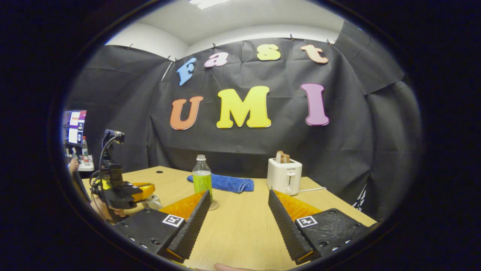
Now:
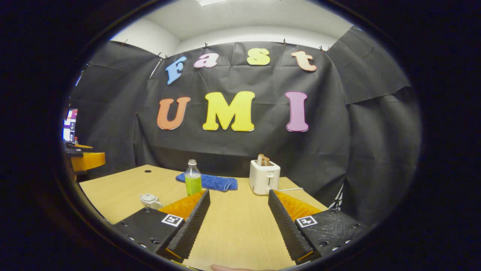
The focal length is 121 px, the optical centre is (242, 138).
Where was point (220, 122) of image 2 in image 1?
[234, 119]
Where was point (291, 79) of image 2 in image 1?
[305, 72]
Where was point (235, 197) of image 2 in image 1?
[250, 198]
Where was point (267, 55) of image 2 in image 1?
[277, 50]
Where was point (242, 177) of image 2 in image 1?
[260, 178]
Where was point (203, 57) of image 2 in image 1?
[212, 56]
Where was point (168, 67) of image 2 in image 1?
[179, 69]
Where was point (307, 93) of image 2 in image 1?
[323, 85]
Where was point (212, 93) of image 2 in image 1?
[224, 91]
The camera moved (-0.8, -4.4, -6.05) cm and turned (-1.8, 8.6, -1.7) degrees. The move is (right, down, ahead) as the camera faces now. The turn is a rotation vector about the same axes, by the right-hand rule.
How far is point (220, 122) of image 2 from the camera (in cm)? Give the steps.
Same point in image 1: (234, 119)
Lens distortion: small
With the camera's turn undone = (234, 119) rotated by (1.8, -8.6, 1.7) degrees = (216, 114)
Disparity in y = 114 - 122 = -8 px, too small to triangulate
Depth by eye ≈ 85.0 cm
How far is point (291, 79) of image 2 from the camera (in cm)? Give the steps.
Same point in image 1: (305, 72)
Lens distortion: too large to triangulate
Depth by eye ≈ 77.4 cm
